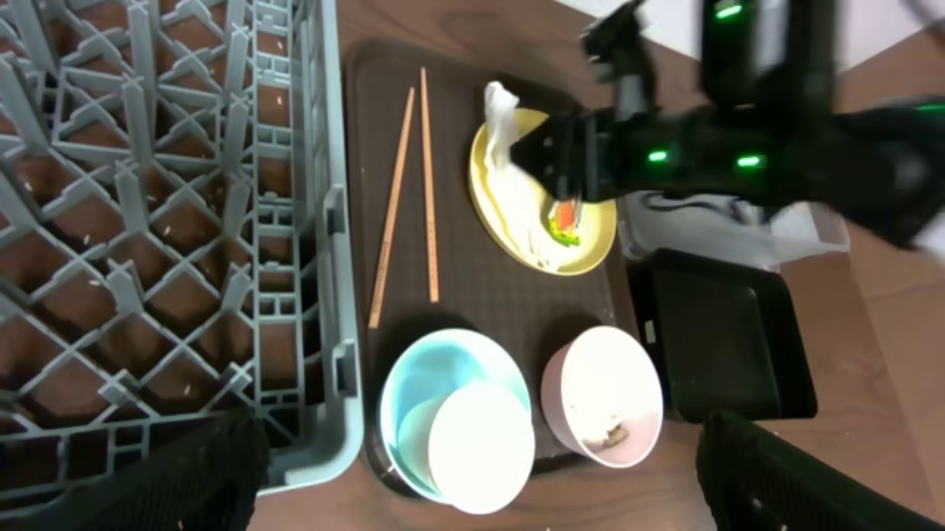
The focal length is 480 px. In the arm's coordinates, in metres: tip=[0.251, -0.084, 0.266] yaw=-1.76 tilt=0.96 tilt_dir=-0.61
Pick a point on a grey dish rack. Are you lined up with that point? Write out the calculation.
Grey dish rack: at (179, 278)
Where the gripper would land if lowered vertically: (263, 450)
Offset right in the image ≈ -0.070 m
Offset up in the image ≈ 0.105 m
Image right, in the arm's axes = (cos(yaw), sin(yaw)) = (cos(-1.76), sin(-1.76)) = (-0.188, -0.982)
Image up, in the arm's axes = (-sin(yaw), cos(yaw)) = (0.982, -0.188)
Move = offset right * image right + offset up * image up = -0.070 * (-0.188, -0.982) + 0.105 * (0.982, -0.188) = (0.116, 0.049) m
New position = tip + move = (0.251, -0.084) + (0.116, 0.049) = (0.367, -0.035) m
Distance to move = sqrt(0.116^2 + 0.049^2) = 0.126 m
Lined up (within 0.02 m)? 0.126 >= 0.02, so no
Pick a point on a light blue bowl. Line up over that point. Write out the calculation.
Light blue bowl: at (454, 356)
Where the gripper would land if lowered vertically: (263, 450)
Offset right in the image ≈ 0.125 m
Offset up in the image ≈ 0.072 m
Image right, in the arm's axes = (cos(yaw), sin(yaw)) = (cos(-1.76), sin(-1.76)) = (-0.188, -0.982)
Image up, in the arm's axes = (-sin(yaw), cos(yaw)) = (0.982, -0.188)
Move = offset right * image right + offset up * image up = 0.125 * (-0.188, -0.982) + 0.072 * (0.982, -0.188) = (0.047, -0.136) m
New position = tip + move = (0.251, -0.084) + (0.047, -0.136) = (0.298, -0.220) m
Distance to move = sqrt(0.047^2 + (-0.136)^2) = 0.144 m
Lined up already (within 0.02 m)? 0.144 >= 0.02, so no
